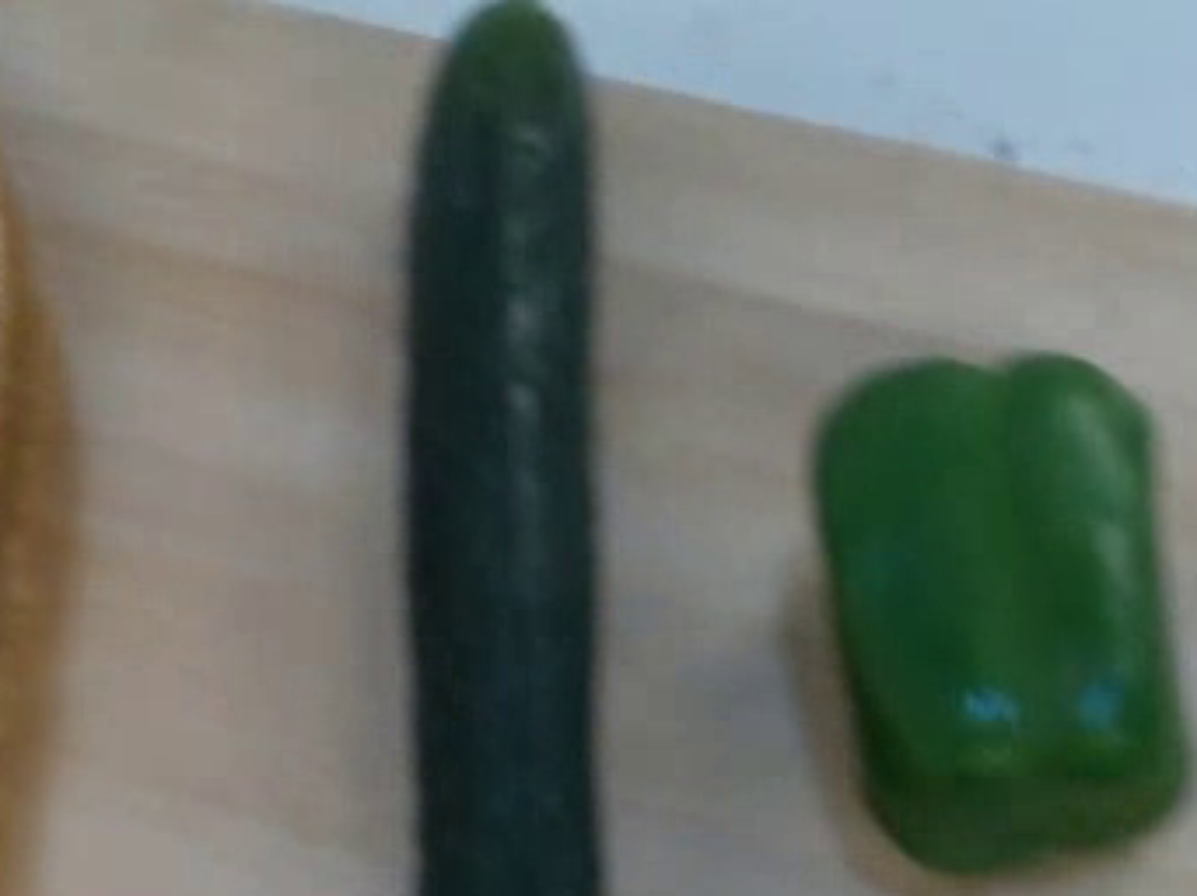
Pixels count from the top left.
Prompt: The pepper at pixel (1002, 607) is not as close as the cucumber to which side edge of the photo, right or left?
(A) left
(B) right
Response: (A)

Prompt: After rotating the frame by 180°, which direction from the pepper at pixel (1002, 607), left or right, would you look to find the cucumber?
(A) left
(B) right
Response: (B)

